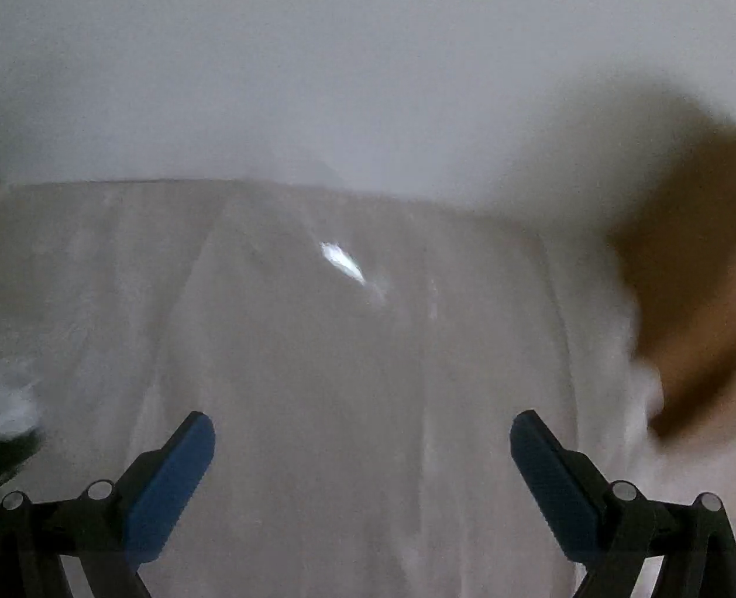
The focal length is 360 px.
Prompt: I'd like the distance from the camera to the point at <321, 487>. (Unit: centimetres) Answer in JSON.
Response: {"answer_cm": 16.7}

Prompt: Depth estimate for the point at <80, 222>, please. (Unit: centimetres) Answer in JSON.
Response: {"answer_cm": 22.3}

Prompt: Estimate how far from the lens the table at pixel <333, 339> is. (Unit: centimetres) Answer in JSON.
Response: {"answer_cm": 21.1}

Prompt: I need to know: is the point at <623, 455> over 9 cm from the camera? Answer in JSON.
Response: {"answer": true}

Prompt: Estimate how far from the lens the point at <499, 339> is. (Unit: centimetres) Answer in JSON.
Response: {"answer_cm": 22.8}

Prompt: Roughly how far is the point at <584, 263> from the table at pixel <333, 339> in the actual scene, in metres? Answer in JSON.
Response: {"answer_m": 0.215}

